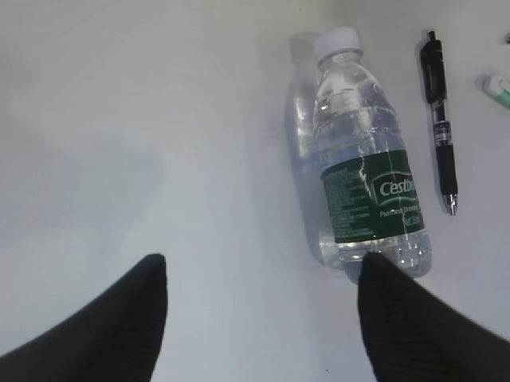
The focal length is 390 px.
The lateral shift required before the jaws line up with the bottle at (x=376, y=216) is 7 cm right.
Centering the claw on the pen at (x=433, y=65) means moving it 14 cm right and 4 cm up.
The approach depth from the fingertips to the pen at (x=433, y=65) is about 22 cm.
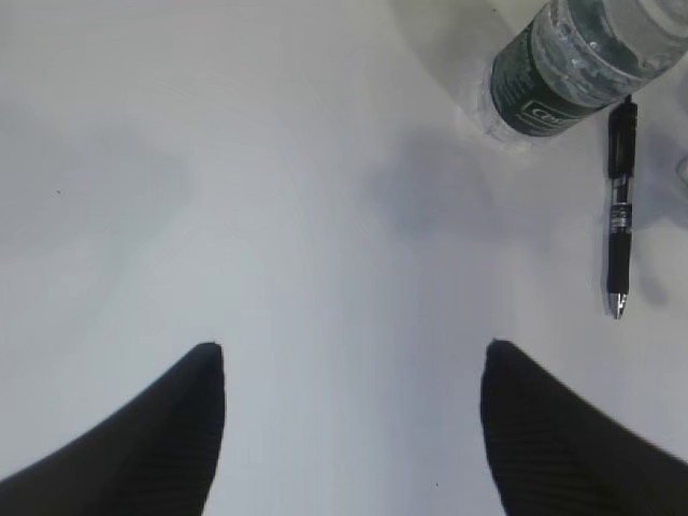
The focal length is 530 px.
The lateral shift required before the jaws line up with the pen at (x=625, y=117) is 18 cm right.
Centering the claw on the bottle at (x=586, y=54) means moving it 10 cm right and 7 cm up.
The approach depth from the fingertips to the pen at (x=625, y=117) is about 25 cm.
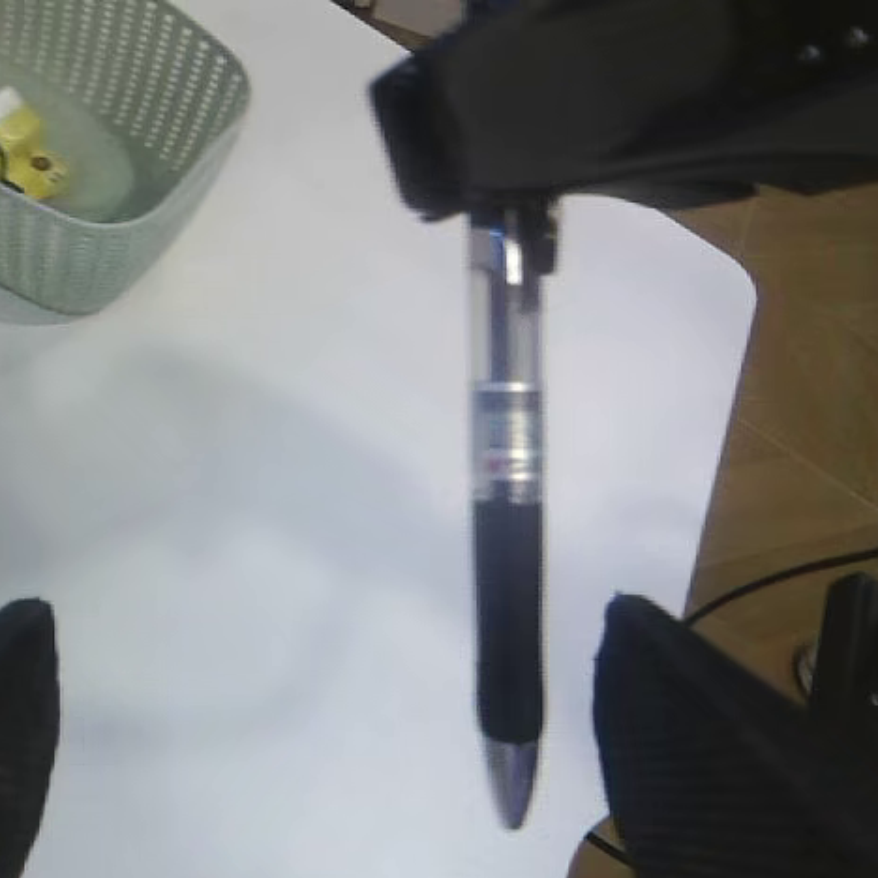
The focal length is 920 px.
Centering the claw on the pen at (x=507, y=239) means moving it 3 cm right and 5 cm up.
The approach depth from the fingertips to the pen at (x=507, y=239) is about 3 cm.
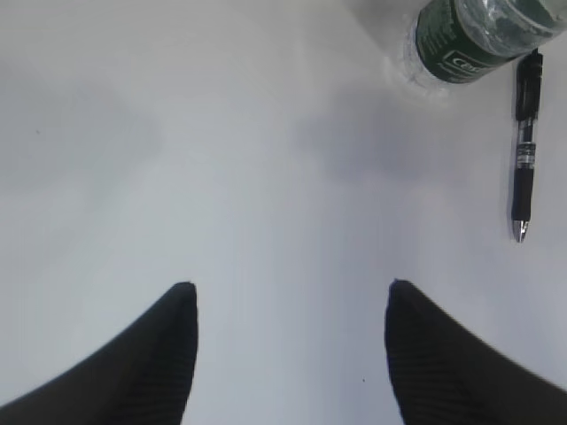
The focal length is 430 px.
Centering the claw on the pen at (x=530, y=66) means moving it 18 cm right and 5 cm up.
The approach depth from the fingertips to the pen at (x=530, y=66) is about 24 cm.
